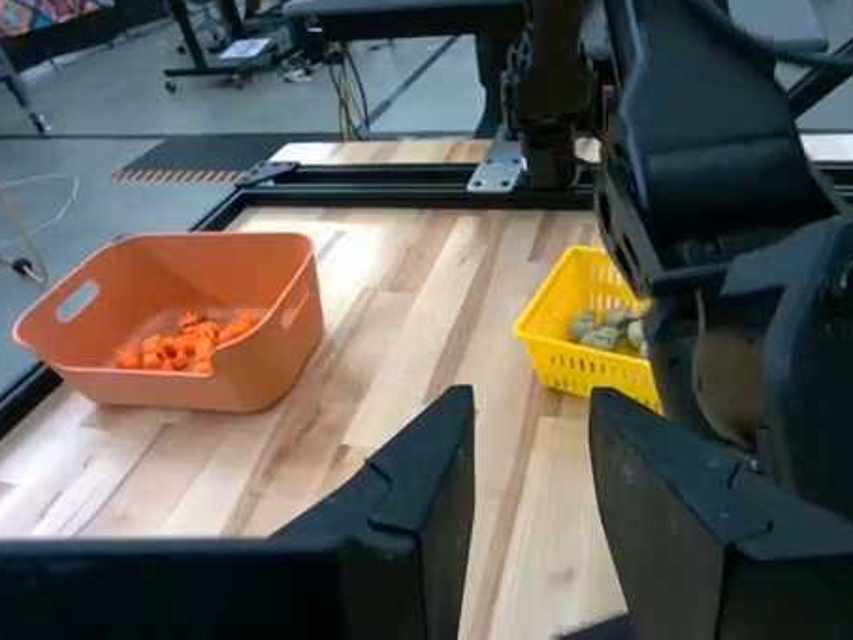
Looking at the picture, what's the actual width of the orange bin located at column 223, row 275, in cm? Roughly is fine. about 22 centimetres
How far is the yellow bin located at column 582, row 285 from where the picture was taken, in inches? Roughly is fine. about 19 inches
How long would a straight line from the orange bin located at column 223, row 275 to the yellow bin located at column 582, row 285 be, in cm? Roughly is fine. about 31 centimetres
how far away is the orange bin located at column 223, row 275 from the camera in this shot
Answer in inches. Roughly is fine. about 21 inches
